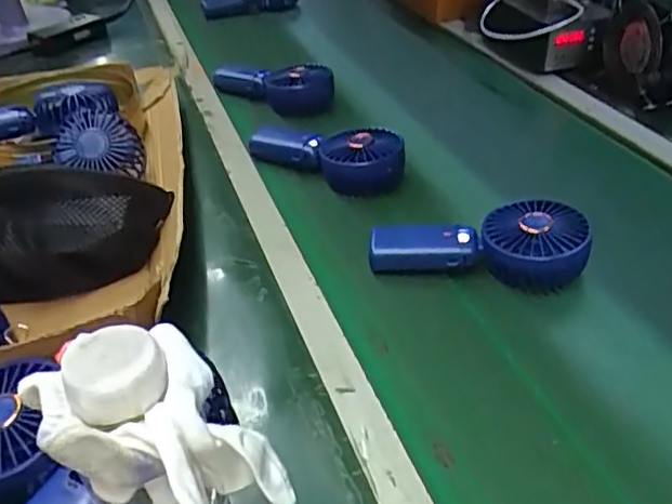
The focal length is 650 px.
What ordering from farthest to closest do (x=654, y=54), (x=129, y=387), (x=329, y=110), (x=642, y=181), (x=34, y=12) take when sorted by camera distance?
(x=34, y=12) → (x=329, y=110) → (x=654, y=54) → (x=642, y=181) → (x=129, y=387)

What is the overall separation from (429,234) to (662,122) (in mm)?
426

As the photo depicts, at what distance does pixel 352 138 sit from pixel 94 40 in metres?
0.554

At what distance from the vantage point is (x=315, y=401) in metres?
0.440

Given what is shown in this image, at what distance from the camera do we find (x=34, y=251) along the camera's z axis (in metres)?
0.508

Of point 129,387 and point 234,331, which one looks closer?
point 129,387

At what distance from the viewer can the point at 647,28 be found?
30.41 inches

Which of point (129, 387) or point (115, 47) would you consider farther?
point (115, 47)

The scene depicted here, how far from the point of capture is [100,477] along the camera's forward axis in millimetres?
272

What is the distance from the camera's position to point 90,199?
1.767 feet

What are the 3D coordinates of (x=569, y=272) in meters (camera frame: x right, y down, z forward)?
(0.191, 0.016, 0.527)

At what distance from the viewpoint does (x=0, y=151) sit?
0.654 metres

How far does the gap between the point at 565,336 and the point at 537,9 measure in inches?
22.52

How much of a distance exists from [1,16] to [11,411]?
0.839 m

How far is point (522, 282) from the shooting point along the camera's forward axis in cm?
52.7

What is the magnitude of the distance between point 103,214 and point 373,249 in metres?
0.228

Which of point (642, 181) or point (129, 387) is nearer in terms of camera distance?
point (129, 387)

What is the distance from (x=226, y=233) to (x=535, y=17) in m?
0.568

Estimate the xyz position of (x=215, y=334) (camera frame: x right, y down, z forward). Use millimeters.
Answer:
(-95, 65, 510)

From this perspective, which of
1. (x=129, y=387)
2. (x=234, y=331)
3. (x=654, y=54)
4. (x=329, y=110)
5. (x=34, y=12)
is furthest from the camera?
(x=34, y=12)

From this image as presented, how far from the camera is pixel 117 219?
1.740ft

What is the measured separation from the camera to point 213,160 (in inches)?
26.65

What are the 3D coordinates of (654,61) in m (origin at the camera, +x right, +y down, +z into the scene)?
(0.379, -0.228, 0.770)
